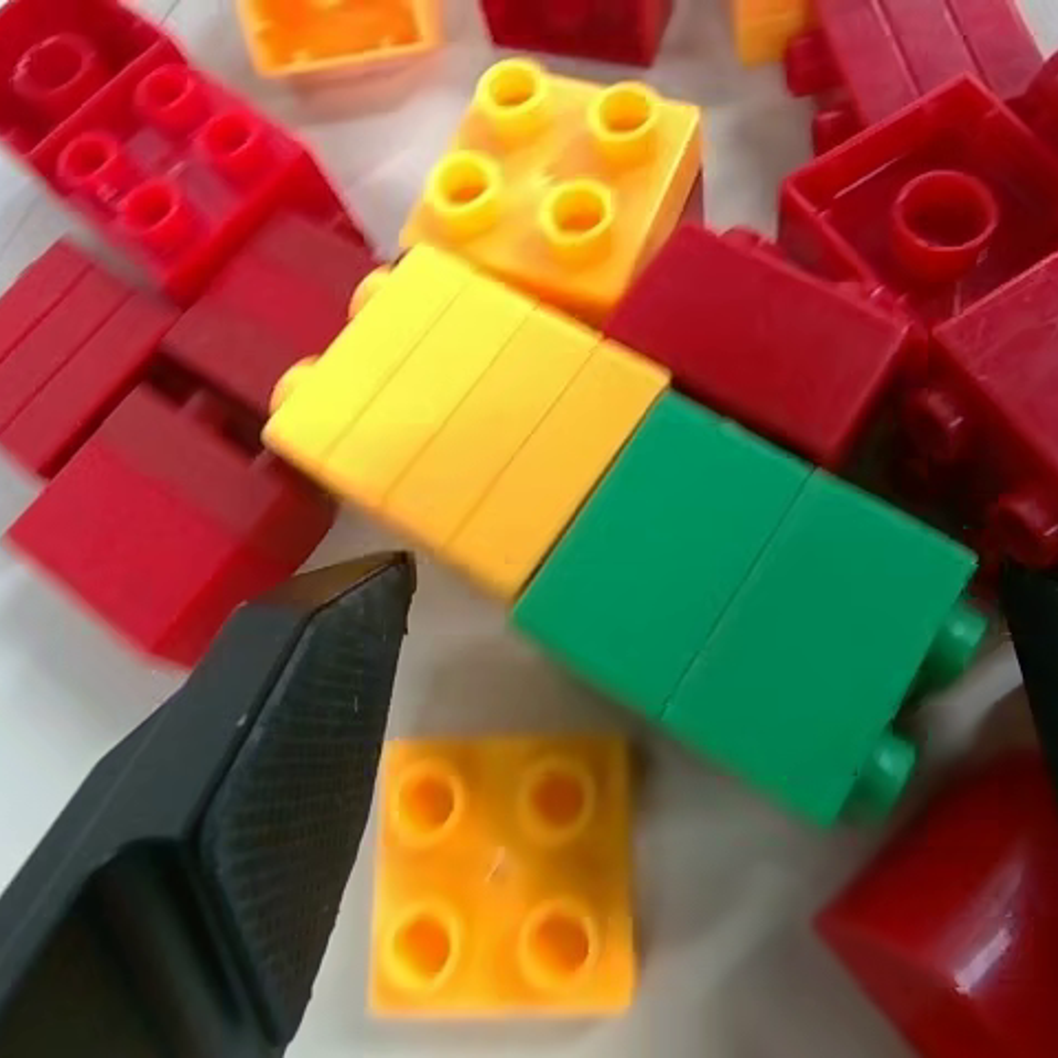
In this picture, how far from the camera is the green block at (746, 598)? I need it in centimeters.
8.9
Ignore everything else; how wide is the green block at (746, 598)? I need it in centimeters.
1.9
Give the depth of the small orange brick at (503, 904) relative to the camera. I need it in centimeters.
9.5
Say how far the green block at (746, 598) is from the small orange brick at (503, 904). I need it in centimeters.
4.3
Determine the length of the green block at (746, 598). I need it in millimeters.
31
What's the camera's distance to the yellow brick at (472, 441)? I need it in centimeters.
9.9
